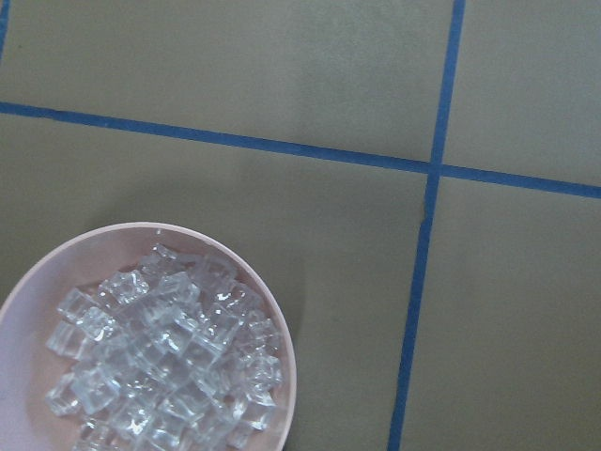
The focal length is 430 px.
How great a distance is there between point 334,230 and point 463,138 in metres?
0.14

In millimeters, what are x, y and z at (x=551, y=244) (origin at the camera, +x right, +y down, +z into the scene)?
(209, 17, 363)

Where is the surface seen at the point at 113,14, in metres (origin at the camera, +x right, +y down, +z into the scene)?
(-0.170, -0.189, 0.391)

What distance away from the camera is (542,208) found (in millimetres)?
365

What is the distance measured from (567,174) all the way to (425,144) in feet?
0.40

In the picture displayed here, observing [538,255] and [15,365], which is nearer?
[15,365]

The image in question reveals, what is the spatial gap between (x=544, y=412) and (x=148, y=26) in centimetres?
47.3

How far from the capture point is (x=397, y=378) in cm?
36.1

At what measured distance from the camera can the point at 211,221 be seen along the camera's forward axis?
376 mm

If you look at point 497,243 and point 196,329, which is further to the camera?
point 497,243

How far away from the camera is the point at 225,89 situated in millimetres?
382

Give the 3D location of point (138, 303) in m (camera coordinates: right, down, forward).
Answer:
(-0.121, 0.059, 0.321)

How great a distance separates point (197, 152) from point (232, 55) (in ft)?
0.30

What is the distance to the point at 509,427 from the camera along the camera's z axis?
1.163 feet

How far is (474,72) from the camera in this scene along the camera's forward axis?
37.5 cm

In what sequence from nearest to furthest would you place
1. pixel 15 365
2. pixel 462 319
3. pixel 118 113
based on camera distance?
pixel 15 365 → pixel 462 319 → pixel 118 113

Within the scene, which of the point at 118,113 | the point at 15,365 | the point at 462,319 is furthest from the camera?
the point at 118,113

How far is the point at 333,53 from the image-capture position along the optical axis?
1.249 feet

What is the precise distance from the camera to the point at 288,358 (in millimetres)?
273

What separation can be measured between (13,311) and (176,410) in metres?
0.13

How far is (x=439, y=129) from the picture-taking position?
0.37m

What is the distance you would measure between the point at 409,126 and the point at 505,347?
0.20 meters

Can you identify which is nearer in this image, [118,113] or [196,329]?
[196,329]
